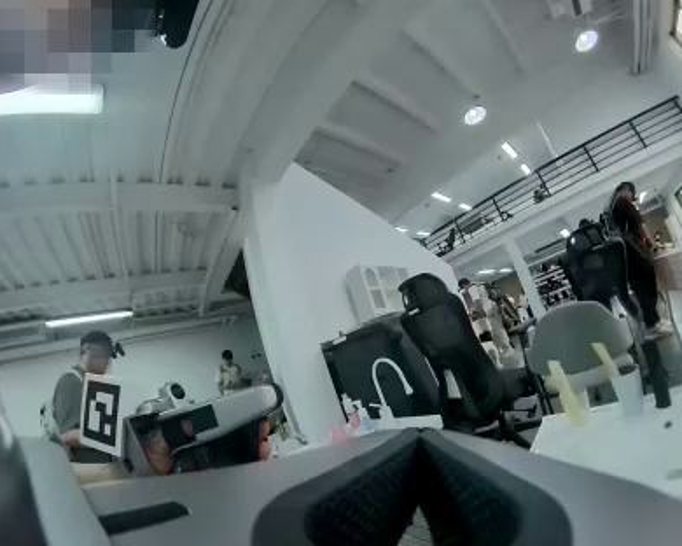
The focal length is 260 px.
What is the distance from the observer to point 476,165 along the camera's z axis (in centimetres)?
665.5

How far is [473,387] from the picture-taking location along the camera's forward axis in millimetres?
1095

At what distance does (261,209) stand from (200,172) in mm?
719

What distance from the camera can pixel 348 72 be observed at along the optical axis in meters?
1.36

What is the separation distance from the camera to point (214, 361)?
14.535ft

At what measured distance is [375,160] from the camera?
713.0cm

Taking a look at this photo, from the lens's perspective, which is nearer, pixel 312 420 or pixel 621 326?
pixel 621 326

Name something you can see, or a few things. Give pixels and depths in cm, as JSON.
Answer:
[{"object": "yellow brushes", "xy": [563, 384], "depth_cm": 46.2}, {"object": "faucet", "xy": [656, 366], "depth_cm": 29.7}]

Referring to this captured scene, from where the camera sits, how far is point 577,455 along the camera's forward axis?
1.095 ft

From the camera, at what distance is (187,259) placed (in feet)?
11.08

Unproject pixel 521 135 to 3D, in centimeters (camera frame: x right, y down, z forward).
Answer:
(449.1, -384.6, 558.6)

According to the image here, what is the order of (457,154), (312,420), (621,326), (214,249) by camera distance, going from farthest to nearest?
(457,154), (214,249), (312,420), (621,326)

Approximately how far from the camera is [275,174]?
2.07 metres

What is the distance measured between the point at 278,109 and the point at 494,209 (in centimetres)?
646.0

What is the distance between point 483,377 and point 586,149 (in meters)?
6.12

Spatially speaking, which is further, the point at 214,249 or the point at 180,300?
the point at 180,300

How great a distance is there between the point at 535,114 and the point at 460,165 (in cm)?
224.0

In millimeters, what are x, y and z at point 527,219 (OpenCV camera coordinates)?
(4053, -1327, 4930)
